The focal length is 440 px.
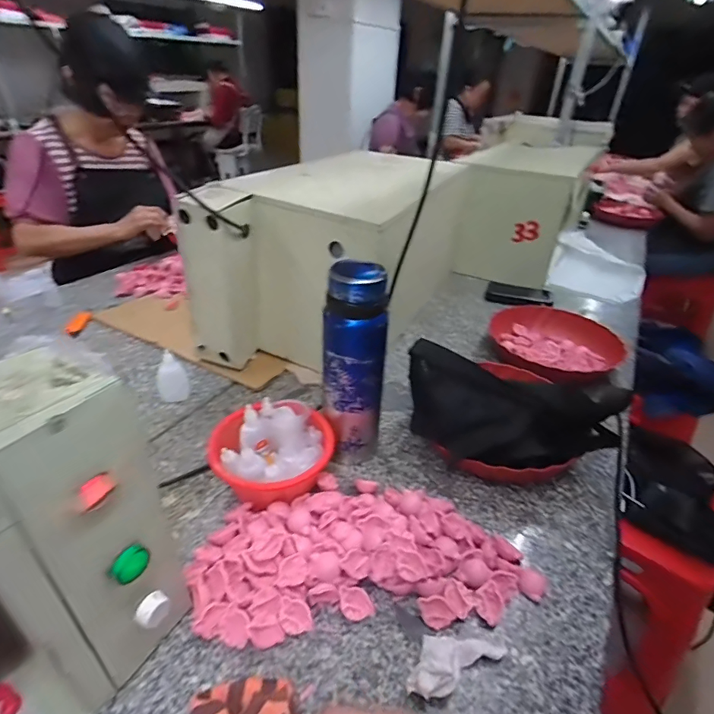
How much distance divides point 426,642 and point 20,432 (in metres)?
0.384

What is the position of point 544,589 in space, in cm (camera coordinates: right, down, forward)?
(20.1, 25.0, 47.5)

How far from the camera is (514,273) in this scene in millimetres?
1174

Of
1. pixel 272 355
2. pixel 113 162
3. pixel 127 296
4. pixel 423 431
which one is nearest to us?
pixel 423 431

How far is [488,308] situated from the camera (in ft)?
3.460

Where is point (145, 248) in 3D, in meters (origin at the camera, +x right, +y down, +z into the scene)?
(-0.634, -0.325, 1.325)

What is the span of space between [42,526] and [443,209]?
1054 mm

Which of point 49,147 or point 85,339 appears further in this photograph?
point 49,147

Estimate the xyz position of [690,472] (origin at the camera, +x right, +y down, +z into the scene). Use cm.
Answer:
(71.3, 24.6, 94.4)

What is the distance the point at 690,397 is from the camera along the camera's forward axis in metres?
1.179

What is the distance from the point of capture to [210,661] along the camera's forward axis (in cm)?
40.8

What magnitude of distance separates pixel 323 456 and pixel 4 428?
35.6cm

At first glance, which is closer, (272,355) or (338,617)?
(338,617)

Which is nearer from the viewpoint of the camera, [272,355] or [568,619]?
[568,619]

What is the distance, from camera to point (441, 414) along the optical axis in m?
0.575

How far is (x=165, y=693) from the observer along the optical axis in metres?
0.386

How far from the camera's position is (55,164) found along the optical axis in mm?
1123

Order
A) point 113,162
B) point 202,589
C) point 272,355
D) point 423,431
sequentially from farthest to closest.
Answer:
1. point 113,162
2. point 272,355
3. point 423,431
4. point 202,589

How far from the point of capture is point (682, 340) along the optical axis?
3.908ft

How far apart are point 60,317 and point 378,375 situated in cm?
77.9

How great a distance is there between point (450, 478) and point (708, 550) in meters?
0.596

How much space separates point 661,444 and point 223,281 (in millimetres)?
957

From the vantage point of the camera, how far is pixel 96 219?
1235 millimetres
